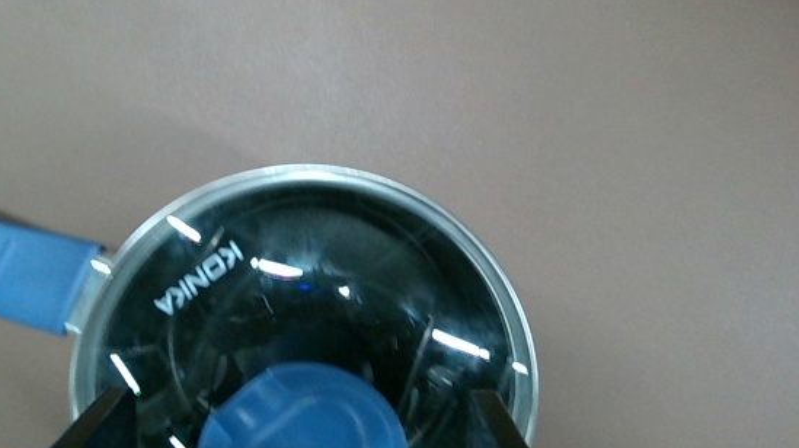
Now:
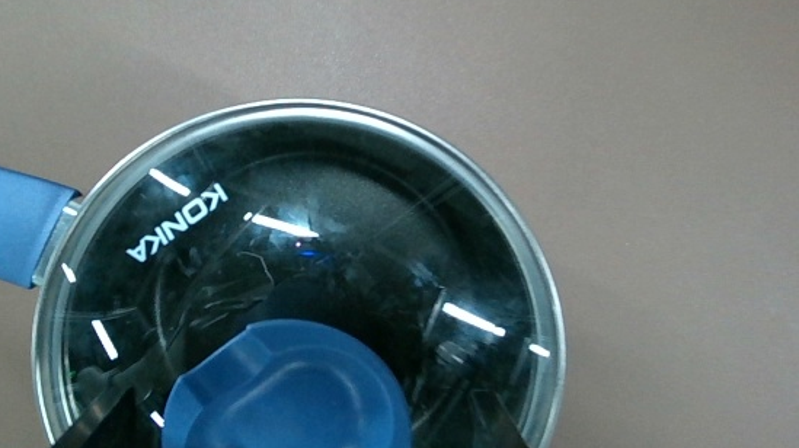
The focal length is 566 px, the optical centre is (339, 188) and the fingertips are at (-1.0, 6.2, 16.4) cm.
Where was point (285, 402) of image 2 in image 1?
[301, 433]
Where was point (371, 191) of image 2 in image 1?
[365, 233]
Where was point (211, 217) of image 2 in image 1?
[229, 272]
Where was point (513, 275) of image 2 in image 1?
[491, 309]
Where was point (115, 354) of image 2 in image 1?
[136, 384]
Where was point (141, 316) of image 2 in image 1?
[162, 353]
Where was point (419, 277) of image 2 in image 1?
[411, 315]
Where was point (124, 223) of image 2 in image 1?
[150, 277]
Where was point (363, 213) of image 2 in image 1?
[359, 255]
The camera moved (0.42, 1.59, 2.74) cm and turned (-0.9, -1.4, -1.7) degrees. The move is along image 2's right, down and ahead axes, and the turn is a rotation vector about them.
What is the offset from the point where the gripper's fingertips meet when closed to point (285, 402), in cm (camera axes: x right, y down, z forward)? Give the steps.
Same point in image 1: (301, 433)
Lens distortion: small
Without the rotation = (301, 433) rotated by (0.9, 1.4, 1.7) degrees = (308, 421)
Parallax in x = 308 - 285 = 23 px
Pixels from centre = 308 - 339 = -31 px
Depth = (focal length * move right - pixels from centre * move ahead) / parallax = (566 * 0.42 - (-31) * 2.74) / 23 = (237.72 - (-84.94)) / 23 = 322.66 / 23 = 14.0 cm
Right of the camera = (x - centre x) * depth / focal length = (285 - 339) * 14.0 / 566 = -1.3 cm
Down from the camera = (y - centre y) * depth / focal length = (402 - 188) * 14.0 / 566 = 5.3 cm
Offset = (right, down, depth) - fingertips = (-1.3, 5.3, 14.0) - (-1.0, 6.2, 16.4) = (-0.3, -0.9, -2.4) cm
Between the fingers? maybe
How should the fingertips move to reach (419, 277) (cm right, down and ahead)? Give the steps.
Same point in image 1: (411, 315)
Lens distortion: small
Without the rotation = (411, 315) rotated by (0.9, 1.4, 1.7) degrees = (421, 308)
Parallax in y = 308 - 277 = 31 px
Pixels from centre = 308 - 188 = 120 px
Depth = (focal length * move down - pixels from centre * move ahead) / parallax = (566 * 1.59 - 120 * 2.74) / 31 = (899.94 - 328.8) / 31 = 571.14 / 31 = 18.4 cm
Right of the camera = (x - centre x) * depth / focal length = (419 - 339) * 18.4 / 566 = 2.6 cm
Down from the camera = (y - centre y) * depth / focal length = (277 - 188) * 18.4 / 566 = 2.9 cm
Offset = (right, down, depth) - fingertips = (2.6, 2.9, 18.4) - (-1.0, 6.2, 16.4) = (3.6, -3.3, 2.0) cm
Between the fingers? no
